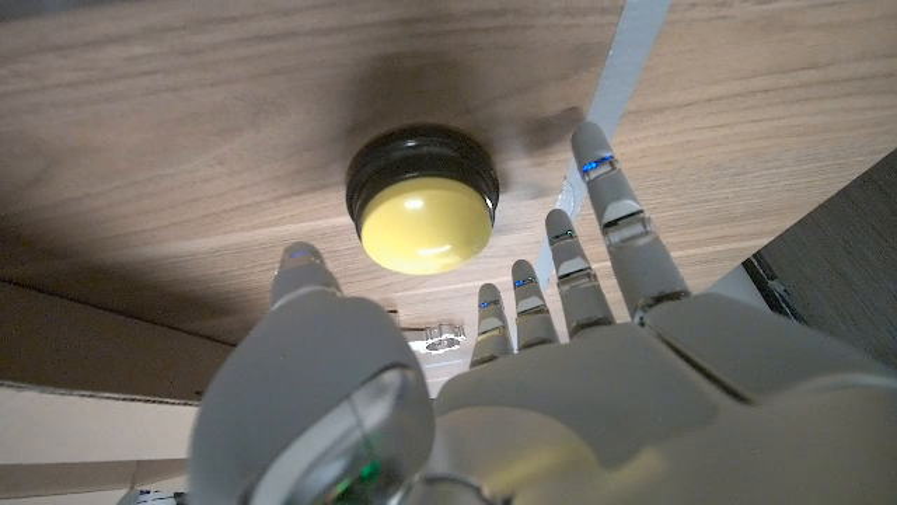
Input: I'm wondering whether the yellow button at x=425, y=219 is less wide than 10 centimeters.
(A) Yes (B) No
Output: A
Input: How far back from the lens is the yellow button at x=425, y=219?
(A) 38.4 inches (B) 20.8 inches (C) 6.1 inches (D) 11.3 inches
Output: C
